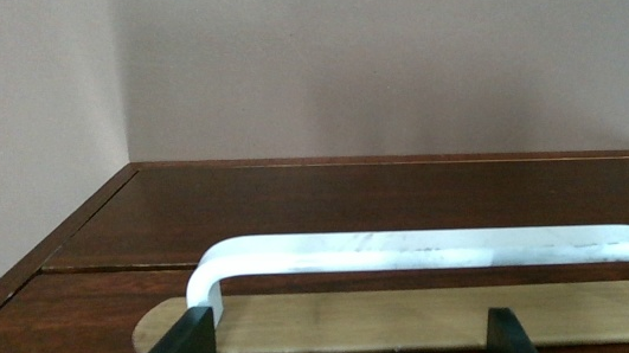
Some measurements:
| the white handle located at (257, 255) left-right relation to gripper | left |
| Vertical end effector aim correction toward the white handle located at (257, 255) (wrist cam) | up |
